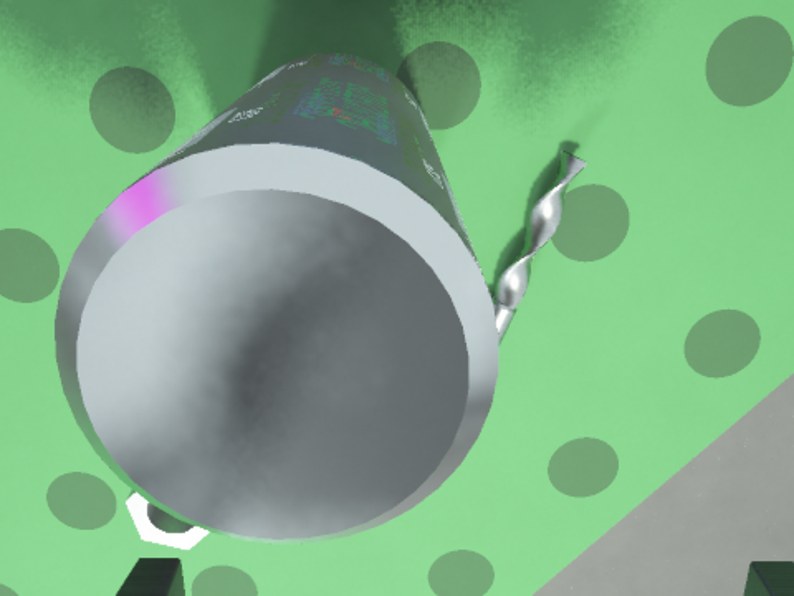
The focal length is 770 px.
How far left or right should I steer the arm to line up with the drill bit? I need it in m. Estimate: 0.029m right.
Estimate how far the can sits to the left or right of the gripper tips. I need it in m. Best guess: 0.023m left.
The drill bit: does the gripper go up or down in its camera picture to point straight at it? Head up to aim at the drill bit.
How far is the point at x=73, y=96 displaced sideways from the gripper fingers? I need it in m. Just about 0.097m left.
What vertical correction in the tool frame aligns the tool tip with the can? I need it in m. Jog 0.052m up.
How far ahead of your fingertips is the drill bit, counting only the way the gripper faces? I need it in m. 0.114m.
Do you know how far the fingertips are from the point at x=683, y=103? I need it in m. It's 0.151m.
